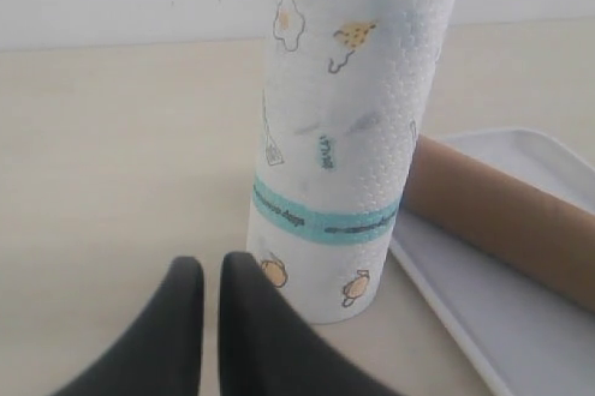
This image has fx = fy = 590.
Prompt: Along the camera's left-right direction, which way would the roll at (351, 108) have to move to get closer to the tube at (504, 219): left or right?
(A) left
(B) right
Response: B

Prompt: Would a person facing the camera see the roll at (351, 108) to the right of the tube at (504, 219)?
(A) no
(B) yes
Response: B

Prompt: Starting a slow upward pan at the bottom of the picture, which would a viewer see before the other: the roll at (351, 108) or the tube at (504, 219)?
(A) the tube
(B) the roll
Response: A

